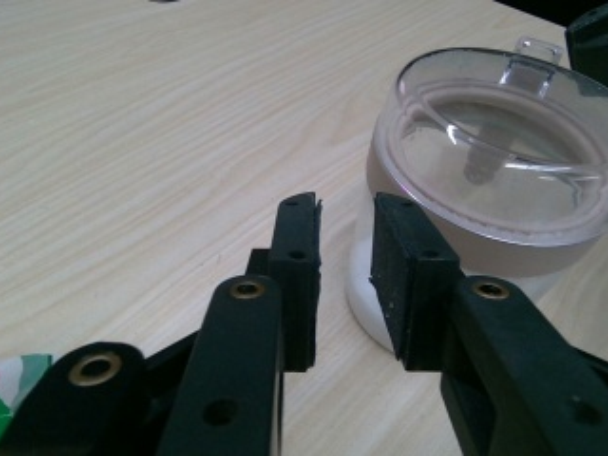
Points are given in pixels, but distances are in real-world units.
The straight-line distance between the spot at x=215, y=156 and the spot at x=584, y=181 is 20.2 centimetres.
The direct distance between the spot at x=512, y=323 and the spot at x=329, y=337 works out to 13.2 centimetres.
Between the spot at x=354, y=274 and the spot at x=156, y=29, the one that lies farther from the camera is the spot at x=156, y=29.
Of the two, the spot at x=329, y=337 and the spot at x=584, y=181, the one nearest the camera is the spot at x=584, y=181.
